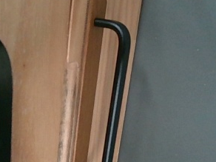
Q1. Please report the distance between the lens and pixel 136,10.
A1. About 34.6 cm

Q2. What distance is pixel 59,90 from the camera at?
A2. About 22.3 cm

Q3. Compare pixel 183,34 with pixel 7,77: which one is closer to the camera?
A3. Pixel 7,77

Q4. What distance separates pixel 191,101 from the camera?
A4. About 36.4 cm

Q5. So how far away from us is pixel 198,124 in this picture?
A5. About 36.5 cm

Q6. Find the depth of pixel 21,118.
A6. About 18.4 cm

